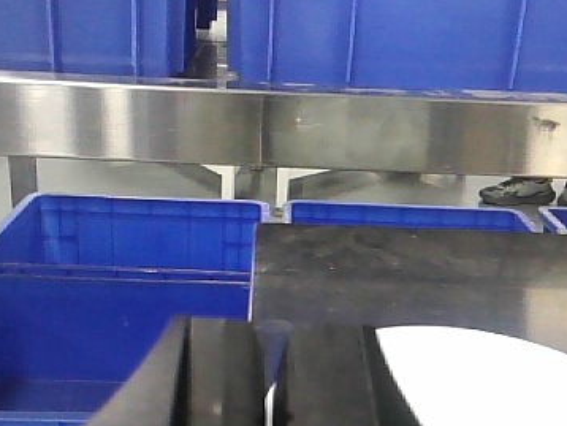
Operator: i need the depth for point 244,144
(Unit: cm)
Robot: 60.5 cm
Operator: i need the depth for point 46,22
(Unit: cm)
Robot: 61.4 cm
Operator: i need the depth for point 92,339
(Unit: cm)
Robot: 117.1 cm
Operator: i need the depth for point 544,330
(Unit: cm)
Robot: 48.5 cm
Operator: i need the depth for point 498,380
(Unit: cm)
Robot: 39.6 cm
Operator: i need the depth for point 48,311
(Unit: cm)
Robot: 115.6 cm
